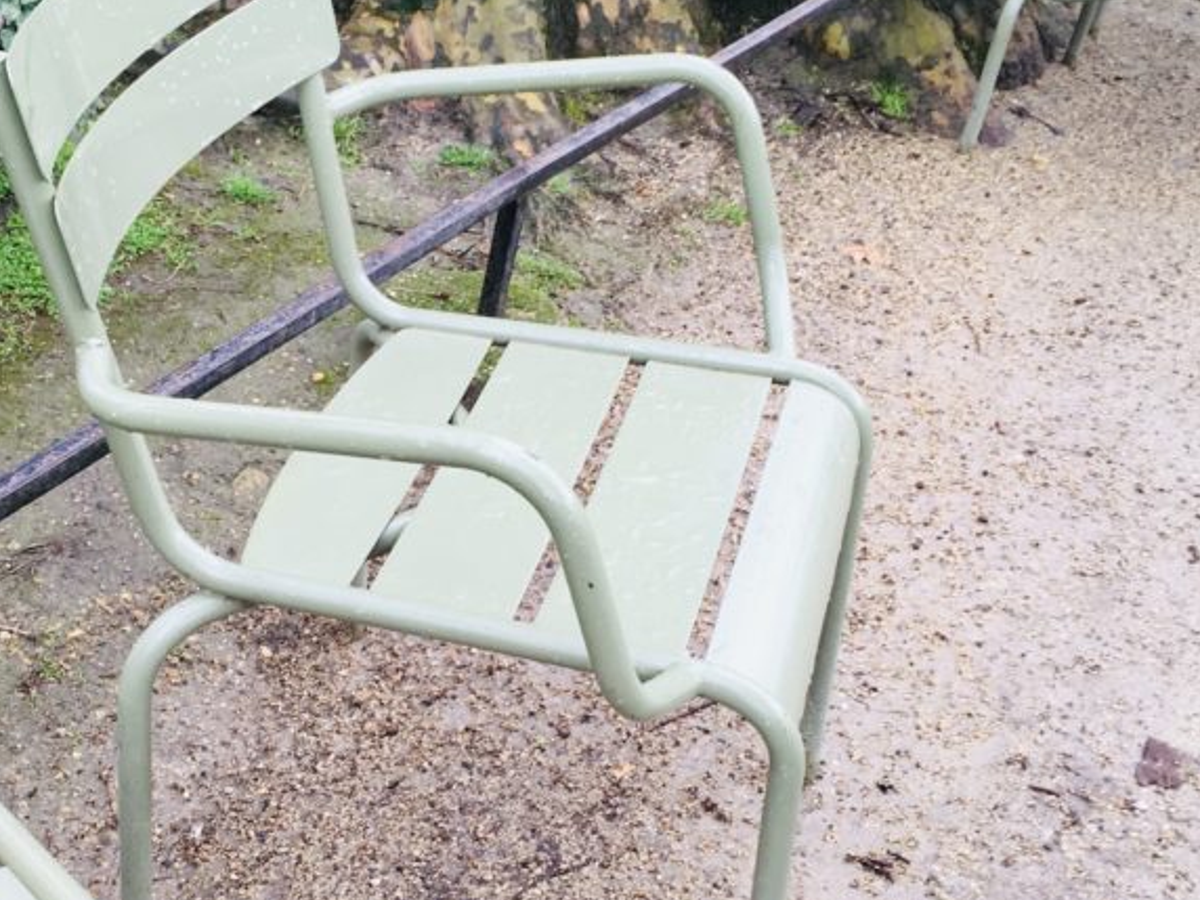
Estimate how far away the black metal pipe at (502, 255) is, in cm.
264.6
